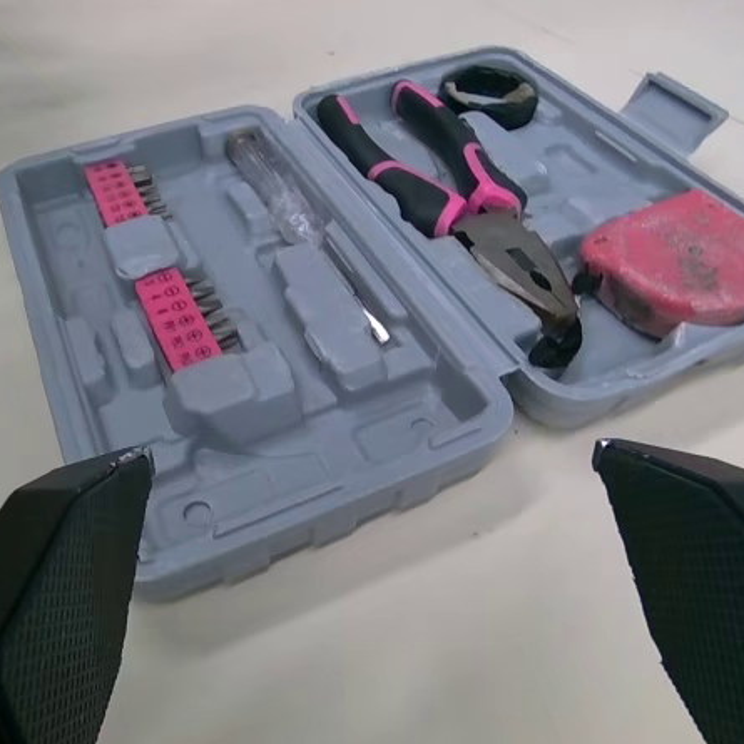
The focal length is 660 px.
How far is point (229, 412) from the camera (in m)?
0.19
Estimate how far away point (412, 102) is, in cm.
28.9
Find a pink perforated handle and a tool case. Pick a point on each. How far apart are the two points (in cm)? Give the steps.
Pink perforated handle: at (179, 326), depth ≈ 20.7 cm
Tool case: at (298, 435), depth ≈ 18.7 cm
Gap in the image plane ≈ 5.0 cm
Depth gap = 20.7 - 18.7 = 2.0 cm
Straight-line distance = sqrt(gap in the image plane^2 + depth gap^2) = sqrt(5.0^2 + 2.0^2) = 5.4 cm
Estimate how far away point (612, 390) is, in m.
0.18
